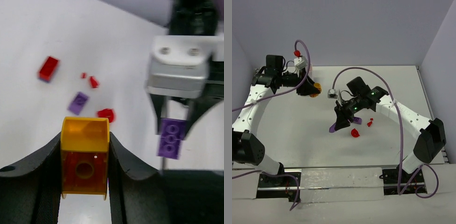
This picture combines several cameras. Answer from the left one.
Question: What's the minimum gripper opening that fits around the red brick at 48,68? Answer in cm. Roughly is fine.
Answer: around 3 cm

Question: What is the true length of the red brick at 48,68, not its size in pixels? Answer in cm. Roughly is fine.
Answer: around 7 cm

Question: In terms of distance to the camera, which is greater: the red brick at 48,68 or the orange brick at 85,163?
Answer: the red brick

